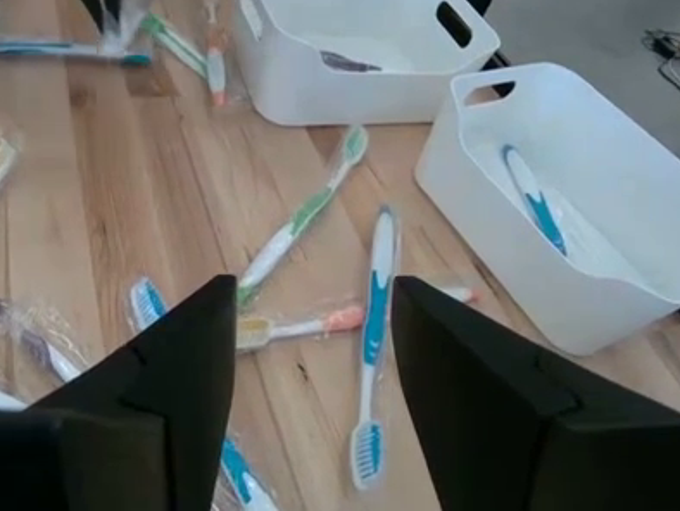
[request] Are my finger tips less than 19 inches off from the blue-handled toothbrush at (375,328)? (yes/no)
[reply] Yes.
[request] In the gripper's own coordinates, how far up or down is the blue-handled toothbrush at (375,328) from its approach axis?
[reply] 4.9 inches down.
